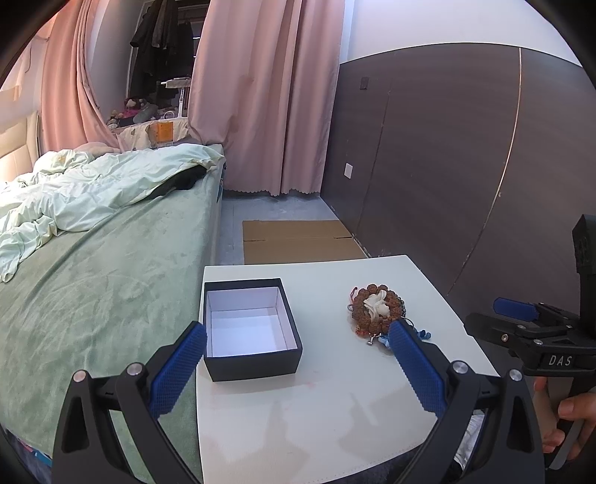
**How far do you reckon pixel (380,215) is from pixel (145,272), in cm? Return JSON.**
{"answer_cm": 111.1}

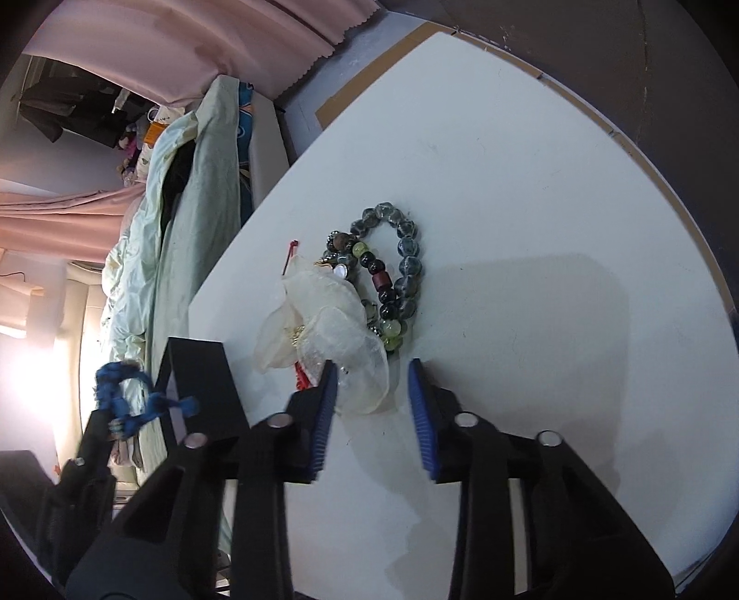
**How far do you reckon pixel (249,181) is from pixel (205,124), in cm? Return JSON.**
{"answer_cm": 28.8}

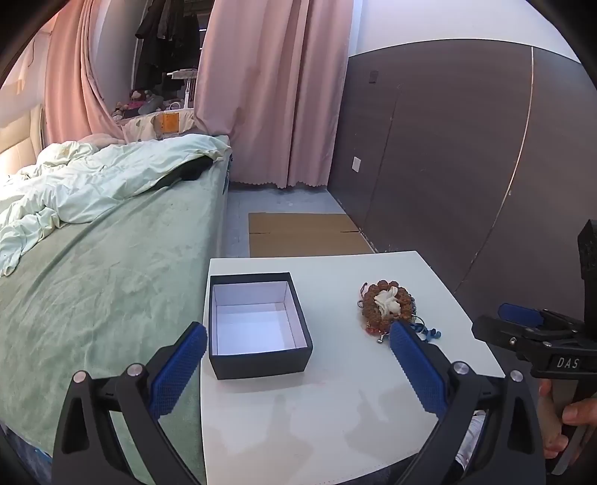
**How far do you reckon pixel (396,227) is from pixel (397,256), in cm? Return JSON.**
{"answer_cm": 69.0}

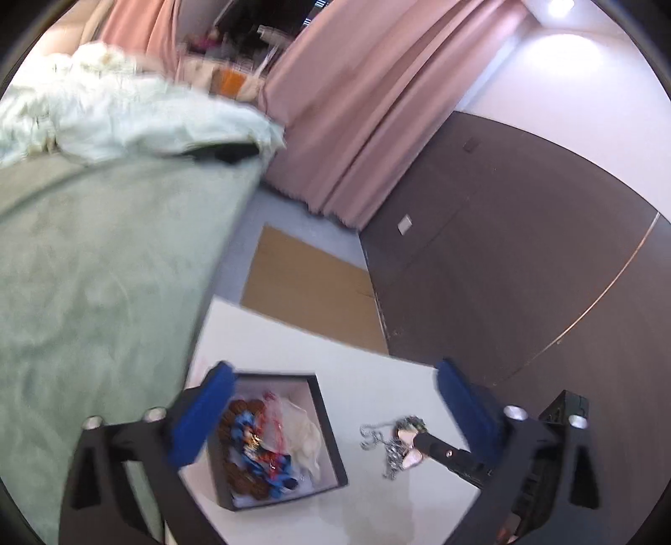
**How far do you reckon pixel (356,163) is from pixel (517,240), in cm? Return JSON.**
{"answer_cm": 107.1}

